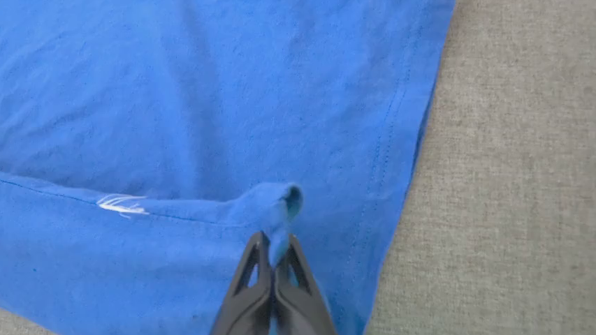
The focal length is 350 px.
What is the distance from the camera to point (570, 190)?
0.164m

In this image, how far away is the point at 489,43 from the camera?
7.78 inches

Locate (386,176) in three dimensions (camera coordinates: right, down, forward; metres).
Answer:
(0.043, 0.005, 0.173)

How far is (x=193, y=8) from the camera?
0.235 m

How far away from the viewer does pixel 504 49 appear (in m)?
0.195

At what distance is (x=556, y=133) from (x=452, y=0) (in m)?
0.088

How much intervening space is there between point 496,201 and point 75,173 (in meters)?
0.227

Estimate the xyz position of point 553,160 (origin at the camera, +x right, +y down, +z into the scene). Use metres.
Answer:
(0.121, -0.003, 0.169)

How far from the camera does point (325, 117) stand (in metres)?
0.189

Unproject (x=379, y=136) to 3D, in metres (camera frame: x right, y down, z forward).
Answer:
(0.041, -0.016, 0.181)

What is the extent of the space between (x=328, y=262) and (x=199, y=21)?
6.88 inches

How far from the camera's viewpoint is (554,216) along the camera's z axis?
160 mm

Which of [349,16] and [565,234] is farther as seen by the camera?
[349,16]

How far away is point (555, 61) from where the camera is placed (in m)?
0.190

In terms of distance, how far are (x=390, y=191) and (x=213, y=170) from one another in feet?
0.304

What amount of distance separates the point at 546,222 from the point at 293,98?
0.137m

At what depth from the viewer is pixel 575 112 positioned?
0.178 metres

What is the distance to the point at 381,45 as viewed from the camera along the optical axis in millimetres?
202

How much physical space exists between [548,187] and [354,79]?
10.8 cm

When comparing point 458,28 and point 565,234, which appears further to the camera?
point 458,28
